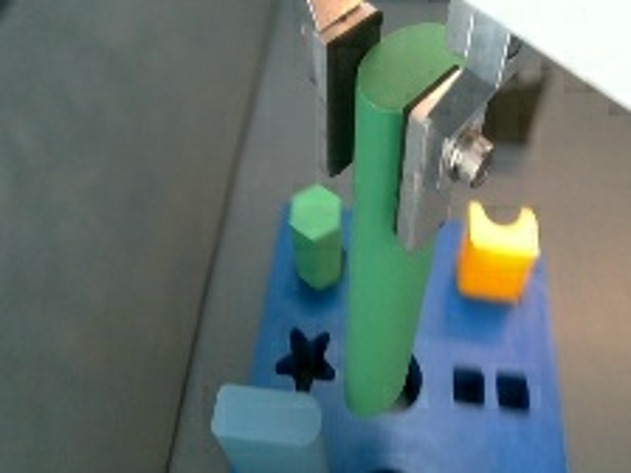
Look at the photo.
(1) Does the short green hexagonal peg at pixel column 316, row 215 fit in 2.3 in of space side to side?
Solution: yes
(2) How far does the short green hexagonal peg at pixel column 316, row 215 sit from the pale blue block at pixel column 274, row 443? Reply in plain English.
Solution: The estimated distance from the short green hexagonal peg at pixel column 316, row 215 to the pale blue block at pixel column 274, row 443 is 15.3 cm.
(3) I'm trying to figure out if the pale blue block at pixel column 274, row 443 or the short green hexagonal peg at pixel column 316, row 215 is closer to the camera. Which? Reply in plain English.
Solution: Between the pale blue block at pixel column 274, row 443 and the short green hexagonal peg at pixel column 316, row 215, the lens is nearest to the pale blue block.
